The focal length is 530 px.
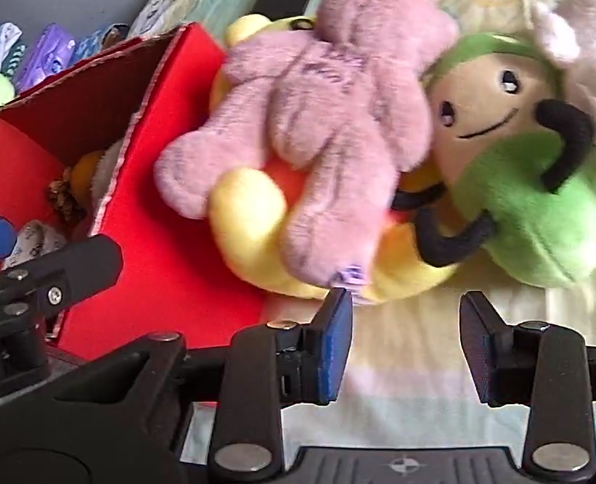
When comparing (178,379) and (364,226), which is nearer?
(178,379)

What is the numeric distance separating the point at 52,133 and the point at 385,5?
0.364m

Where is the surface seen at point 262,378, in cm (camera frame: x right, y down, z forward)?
(-0.6, 2.1, 8.2)

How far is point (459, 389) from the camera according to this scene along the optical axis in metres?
0.246

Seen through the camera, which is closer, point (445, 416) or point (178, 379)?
point (178, 379)

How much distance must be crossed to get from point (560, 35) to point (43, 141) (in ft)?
1.534

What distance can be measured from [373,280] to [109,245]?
12.4 centimetres

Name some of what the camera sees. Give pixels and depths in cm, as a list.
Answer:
- pink plush bear [319, 125]: 22.8 cm

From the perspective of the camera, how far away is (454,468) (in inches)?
2.26

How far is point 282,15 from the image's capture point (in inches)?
18.57

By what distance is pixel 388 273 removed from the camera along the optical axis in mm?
249

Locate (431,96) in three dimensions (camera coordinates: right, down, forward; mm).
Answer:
(63, -69, 246)

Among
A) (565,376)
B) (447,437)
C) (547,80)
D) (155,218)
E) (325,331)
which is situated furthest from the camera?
(155,218)

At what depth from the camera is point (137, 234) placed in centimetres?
26.2

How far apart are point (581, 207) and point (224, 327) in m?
0.200

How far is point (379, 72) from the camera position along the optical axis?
0.758ft

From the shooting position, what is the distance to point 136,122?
0.878ft

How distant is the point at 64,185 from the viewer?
1.598ft
